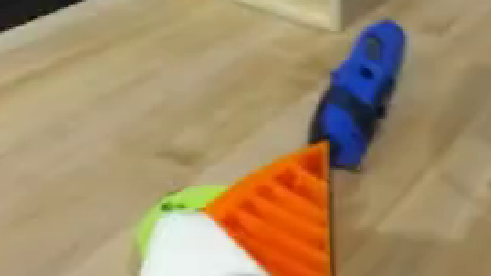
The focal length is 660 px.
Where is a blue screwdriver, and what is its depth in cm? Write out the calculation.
Pixel: (358, 95)
Opposite edges: (331, 80), (386, 103)
Apparent size = sqrt((386 - 331)**2 + (103 - 80)**2) = 60 px
Actual size ~ 5.0 cm
Depth = focal length * actual size / apparent size = 660 * 5.0 / 60 = 55.0 cm
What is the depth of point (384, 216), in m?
0.465
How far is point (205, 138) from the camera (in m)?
0.533
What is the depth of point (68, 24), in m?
0.697
